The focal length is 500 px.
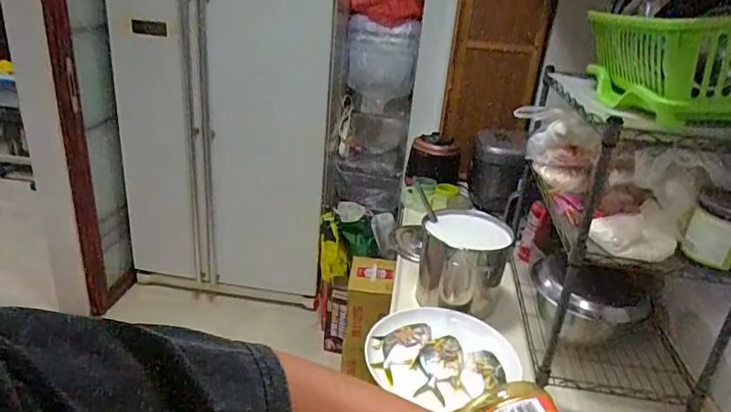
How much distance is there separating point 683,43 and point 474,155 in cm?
100.5

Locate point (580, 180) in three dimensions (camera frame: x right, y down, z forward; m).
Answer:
(0.439, -0.052, 1.025)

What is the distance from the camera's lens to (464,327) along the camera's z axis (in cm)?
105.0

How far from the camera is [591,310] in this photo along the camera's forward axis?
3.112 feet

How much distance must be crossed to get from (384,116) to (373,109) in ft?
0.194

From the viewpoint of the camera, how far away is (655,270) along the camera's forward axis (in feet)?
2.693

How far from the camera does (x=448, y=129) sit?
1740mm

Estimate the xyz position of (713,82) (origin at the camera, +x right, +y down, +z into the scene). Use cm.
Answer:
(50.0, -17.8, 72.2)

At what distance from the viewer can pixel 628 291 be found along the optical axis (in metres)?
0.908

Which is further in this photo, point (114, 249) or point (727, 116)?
point (114, 249)

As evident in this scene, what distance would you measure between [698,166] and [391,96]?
5.013 feet

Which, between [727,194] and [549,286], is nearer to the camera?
[727,194]

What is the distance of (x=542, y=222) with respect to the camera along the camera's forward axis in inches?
46.95

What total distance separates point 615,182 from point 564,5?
3.022 ft

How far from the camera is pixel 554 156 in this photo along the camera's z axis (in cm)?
104.6

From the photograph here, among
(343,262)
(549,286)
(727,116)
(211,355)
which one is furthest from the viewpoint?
(343,262)

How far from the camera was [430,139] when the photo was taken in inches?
68.36

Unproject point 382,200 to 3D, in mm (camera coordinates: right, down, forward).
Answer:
(85, -28, 2507)

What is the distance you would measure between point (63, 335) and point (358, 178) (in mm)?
2183

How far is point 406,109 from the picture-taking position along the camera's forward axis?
2.217 meters

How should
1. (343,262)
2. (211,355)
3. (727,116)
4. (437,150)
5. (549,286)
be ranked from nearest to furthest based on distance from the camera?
(211,355) < (727,116) < (549,286) < (437,150) < (343,262)

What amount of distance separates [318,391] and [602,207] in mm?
727

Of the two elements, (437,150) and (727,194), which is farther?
(437,150)
